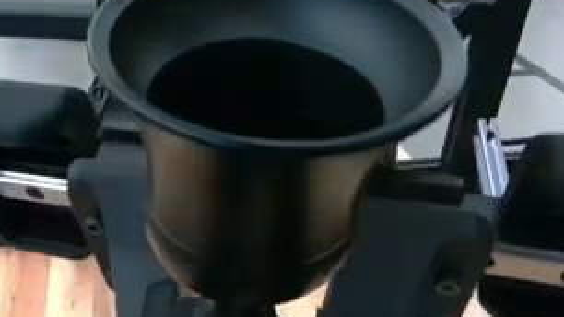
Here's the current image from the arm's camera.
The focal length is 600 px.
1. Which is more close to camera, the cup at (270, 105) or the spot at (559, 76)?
the cup at (270, 105)
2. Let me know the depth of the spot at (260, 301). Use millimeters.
roughly 80 millimeters
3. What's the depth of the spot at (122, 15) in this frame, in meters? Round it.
roughly 0.08 meters
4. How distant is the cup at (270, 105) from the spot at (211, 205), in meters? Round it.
roughly 0.03 meters
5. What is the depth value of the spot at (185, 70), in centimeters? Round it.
roughly 9 centimeters
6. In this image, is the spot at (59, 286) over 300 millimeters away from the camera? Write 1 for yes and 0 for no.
1
